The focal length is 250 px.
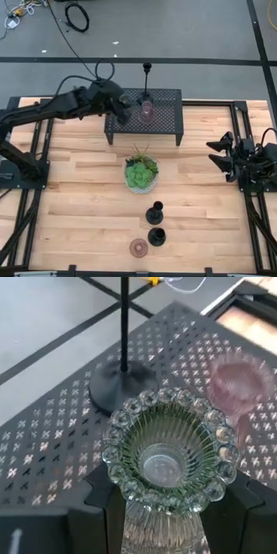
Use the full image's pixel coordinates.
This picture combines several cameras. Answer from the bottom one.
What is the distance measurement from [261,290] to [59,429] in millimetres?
561

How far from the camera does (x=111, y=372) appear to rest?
23.1cm

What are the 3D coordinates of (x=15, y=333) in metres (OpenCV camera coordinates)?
(-0.826, -0.551, 1.669)

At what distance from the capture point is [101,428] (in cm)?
22.5

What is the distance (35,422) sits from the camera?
0.739 feet

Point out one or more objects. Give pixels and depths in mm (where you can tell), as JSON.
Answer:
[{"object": "black slender candlestick", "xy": [123, 354], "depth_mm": 206}, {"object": "green glass holder", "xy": [168, 456]}]

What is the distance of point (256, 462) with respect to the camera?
21.3cm

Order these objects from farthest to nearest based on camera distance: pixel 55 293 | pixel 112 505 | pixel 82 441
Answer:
pixel 55 293, pixel 82 441, pixel 112 505

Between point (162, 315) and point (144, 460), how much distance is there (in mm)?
269

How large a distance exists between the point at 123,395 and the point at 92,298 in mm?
1951

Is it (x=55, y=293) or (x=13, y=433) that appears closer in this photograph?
(x=13, y=433)

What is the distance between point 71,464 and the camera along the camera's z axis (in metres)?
0.206

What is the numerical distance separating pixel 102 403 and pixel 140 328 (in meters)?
0.121

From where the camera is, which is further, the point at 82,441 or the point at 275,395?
the point at 275,395

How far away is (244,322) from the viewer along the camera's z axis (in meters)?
0.527

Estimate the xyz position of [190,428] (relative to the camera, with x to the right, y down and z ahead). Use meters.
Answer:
(0.017, 0.004, 0.081)

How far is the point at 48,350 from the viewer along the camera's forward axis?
1.609 meters

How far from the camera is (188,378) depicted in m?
0.261
